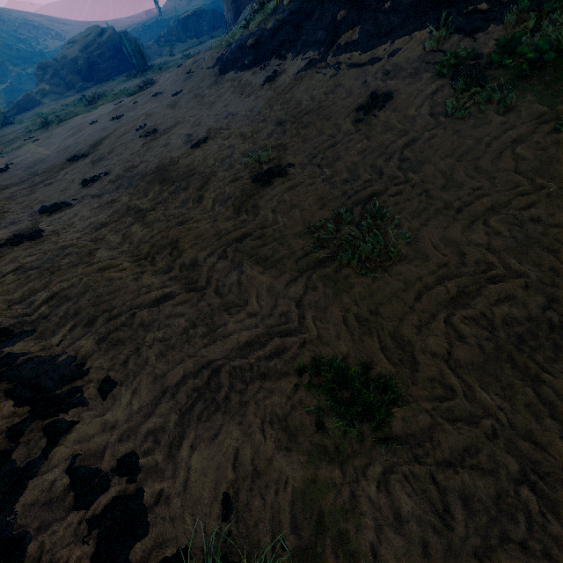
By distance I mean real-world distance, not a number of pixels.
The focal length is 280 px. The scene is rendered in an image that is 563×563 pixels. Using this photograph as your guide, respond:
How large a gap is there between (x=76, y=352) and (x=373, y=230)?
3.31 m

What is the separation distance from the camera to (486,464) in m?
1.63

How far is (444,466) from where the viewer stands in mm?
1639

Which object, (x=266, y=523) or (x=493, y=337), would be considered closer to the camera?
(x=266, y=523)

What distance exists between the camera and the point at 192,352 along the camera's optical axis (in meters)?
2.55

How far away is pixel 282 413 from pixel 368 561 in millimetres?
862

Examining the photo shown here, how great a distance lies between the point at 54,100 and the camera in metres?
34.0

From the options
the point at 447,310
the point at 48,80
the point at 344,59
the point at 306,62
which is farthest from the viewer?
the point at 48,80

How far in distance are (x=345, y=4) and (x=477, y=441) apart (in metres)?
10.6

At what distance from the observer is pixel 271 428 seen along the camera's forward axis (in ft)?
6.23

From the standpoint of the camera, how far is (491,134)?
392 cm

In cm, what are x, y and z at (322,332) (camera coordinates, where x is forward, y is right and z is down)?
(255, 37, 46)

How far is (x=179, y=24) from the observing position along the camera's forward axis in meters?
42.8

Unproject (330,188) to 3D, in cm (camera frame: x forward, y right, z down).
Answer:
(437, 76, -144)

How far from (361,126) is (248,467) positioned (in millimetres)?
5718

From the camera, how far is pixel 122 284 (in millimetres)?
3648

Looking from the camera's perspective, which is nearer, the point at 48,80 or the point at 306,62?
the point at 306,62

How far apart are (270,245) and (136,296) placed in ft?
5.82

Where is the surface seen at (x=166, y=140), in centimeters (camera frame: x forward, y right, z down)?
(884, -361, -444)

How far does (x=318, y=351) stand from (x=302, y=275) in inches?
41.8

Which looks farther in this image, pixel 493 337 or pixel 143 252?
pixel 143 252

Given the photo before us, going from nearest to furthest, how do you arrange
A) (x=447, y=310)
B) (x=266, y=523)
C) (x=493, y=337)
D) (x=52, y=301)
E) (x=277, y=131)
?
(x=266, y=523)
(x=493, y=337)
(x=447, y=310)
(x=52, y=301)
(x=277, y=131)

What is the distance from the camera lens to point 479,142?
394 centimetres
